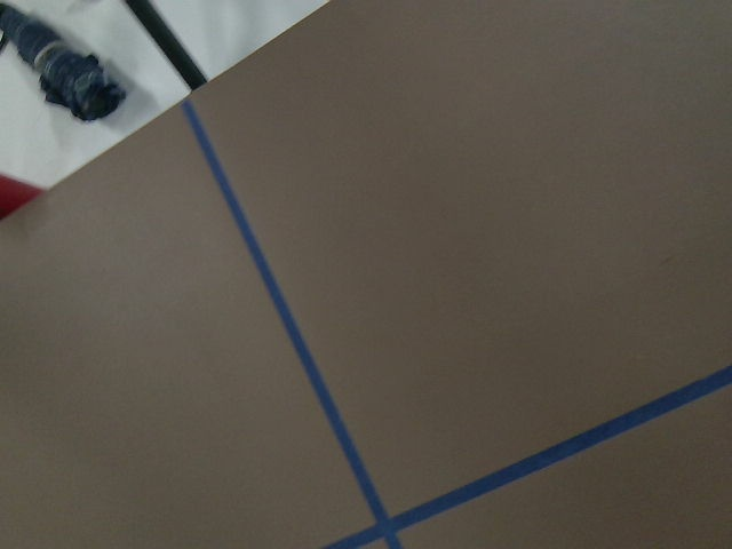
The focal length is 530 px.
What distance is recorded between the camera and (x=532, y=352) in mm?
367

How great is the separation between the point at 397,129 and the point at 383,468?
0.837 feet

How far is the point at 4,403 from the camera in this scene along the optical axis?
481 mm

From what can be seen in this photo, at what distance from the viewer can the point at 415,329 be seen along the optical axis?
0.390m

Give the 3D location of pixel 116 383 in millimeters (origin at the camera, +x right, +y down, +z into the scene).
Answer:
(-213, 90, 452)

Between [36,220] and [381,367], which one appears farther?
[36,220]

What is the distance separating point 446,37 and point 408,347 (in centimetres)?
24.2

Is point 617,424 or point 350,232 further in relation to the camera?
point 350,232

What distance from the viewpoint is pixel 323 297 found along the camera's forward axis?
0.413 m

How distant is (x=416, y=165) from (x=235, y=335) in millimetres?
197

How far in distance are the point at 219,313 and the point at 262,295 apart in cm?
4.1

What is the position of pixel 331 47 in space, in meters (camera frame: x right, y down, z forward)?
(-0.029, -0.191, 0.441)

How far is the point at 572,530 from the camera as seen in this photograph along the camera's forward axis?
0.345m

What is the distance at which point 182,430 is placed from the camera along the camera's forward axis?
0.429 m

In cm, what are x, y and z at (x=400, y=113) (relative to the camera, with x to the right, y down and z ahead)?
(2.7, -12.8, 41.6)

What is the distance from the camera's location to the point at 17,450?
46.9 cm

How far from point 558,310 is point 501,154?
12.0 centimetres

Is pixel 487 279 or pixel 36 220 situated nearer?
pixel 487 279

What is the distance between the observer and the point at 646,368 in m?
0.347

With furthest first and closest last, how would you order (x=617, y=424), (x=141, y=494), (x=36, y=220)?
(x=36, y=220) > (x=141, y=494) > (x=617, y=424)

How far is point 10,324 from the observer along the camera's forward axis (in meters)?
0.491

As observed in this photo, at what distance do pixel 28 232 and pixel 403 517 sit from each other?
0.424m

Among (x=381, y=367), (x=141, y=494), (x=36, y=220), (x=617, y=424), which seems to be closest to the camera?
(x=617, y=424)
